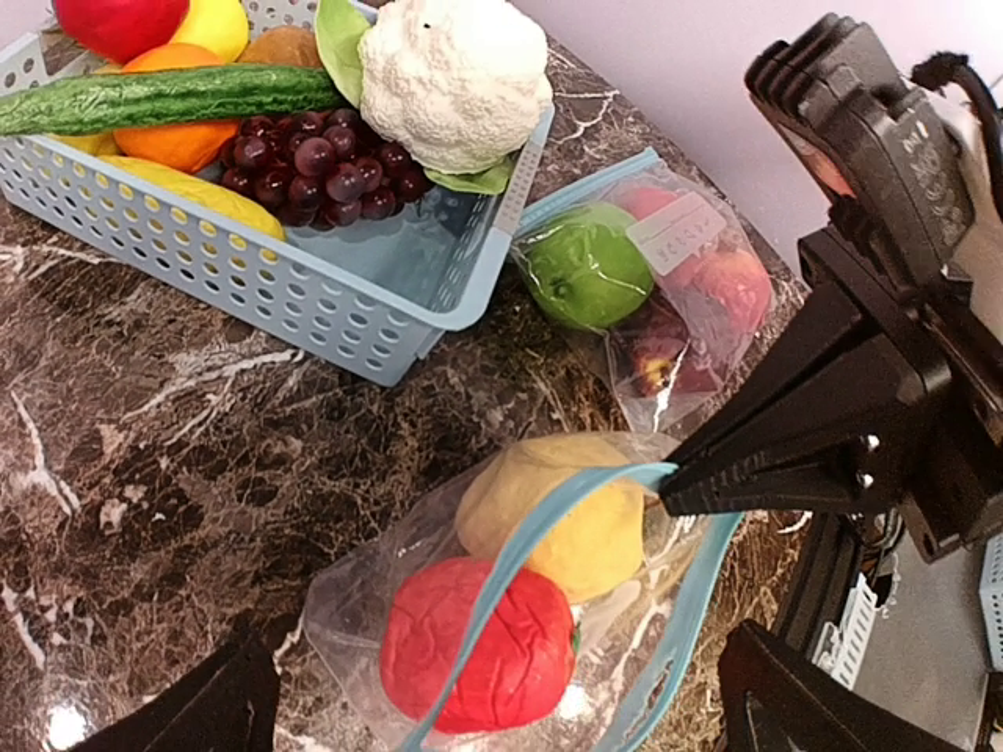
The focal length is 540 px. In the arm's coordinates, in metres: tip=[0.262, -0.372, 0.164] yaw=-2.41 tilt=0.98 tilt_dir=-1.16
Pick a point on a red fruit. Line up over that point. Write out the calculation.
Red fruit: pixel (119, 30)
Going straight down, the gripper lands at: (394, 652)
Gap right in the picture ≈ -0.180 m
Gap up in the picture ≈ 0.247 m
Picture right, in the arm's axes = (cos(yaw), sin(yaw)) = (cos(-2.41), sin(-2.41)) = (-0.744, -0.668)
Picture up, in the arm's axes = (-sin(yaw), cos(yaw)) = (0.668, -0.744)
Move = gap right × picture right + gap up × picture up = -0.180 × (-0.744, -0.668) + 0.247 × (0.668, -0.744) = (0.299, -0.064) m
New position = tip + move = (0.262, -0.372) + (0.299, -0.064) = (0.561, -0.436) m
Distance to move = √(0.299² + (-0.064)²) = 0.306 m
Lined up before the move (within 0.02 m)? 0.306 ≥ 0.02, so no
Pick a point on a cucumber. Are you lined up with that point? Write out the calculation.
Cucumber: pixel (85, 105)
Going straight down, the gripper lands at: (394, 652)
Gap right in the picture ≈ -0.164 m
Gap up in the picture ≈ 0.183 m
Picture right, in the arm's axes = (cos(yaw), sin(yaw)) = (cos(-2.41), sin(-2.41)) = (-0.744, -0.668)
Picture up, in the arm's axes = (-sin(yaw), cos(yaw)) = (0.668, -0.744)
Move = gap right × picture right + gap up × picture up = -0.164 × (-0.744, -0.668) + 0.183 × (0.668, -0.744) = (0.244, -0.027) m
New position = tip + move = (0.262, -0.372) + (0.244, -0.027) = (0.506, -0.399) m
Distance to move = √(0.244² + (-0.027)²) = 0.245 m
Lined up (within 0.02 m)? 0.245 ≥ 0.02, so no
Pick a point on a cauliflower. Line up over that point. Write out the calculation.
Cauliflower: pixel (458, 90)
Going straight down, the gripper lands at: (394, 652)
Gap right in the picture ≈ 0.001 m
Gap up in the picture ≈ 0.241 m
Picture right, in the arm's axes = (cos(yaw), sin(yaw)) = (cos(-2.41), sin(-2.41)) = (-0.744, -0.668)
Picture up, in the arm's axes = (-sin(yaw), cos(yaw)) = (0.668, -0.744)
Move = gap right × picture right + gap up × picture up = 0.001 × (-0.744, -0.668) + 0.241 × (0.668, -0.744) = (0.160, -0.180) m
New position = tip + move = (0.262, -0.372) + (0.160, -0.180) = (0.422, -0.552) m
Distance to move = √(0.160² + (-0.180)²) = 0.241 m
Lined up before the move (within 0.02 m)? 0.241 ≥ 0.02, so no
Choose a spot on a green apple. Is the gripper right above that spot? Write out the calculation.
Green apple: pixel (590, 274)
Going straight down, the gripper lands at: (394, 652)
Gap right in the picture ≈ 0.100 m
Gap up in the picture ≈ 0.191 m
Picture right, in the arm's axes = (cos(yaw), sin(yaw)) = (cos(-2.41), sin(-2.41)) = (-0.744, -0.668)
Picture up, in the arm's axes = (-sin(yaw), cos(yaw)) = (0.668, -0.744)
Move = gap right × picture right + gap up × picture up = 0.100 × (-0.744, -0.668) + 0.191 × (0.668, -0.744) = (0.053, -0.209) m
New position = tip + move = (0.262, -0.372) + (0.053, -0.209) = (0.315, -0.581) m
Distance to move = √(0.053² + (-0.209)²) = 0.216 m
Lined up (within 0.02 m)? 0.216 ≥ 0.02, so no
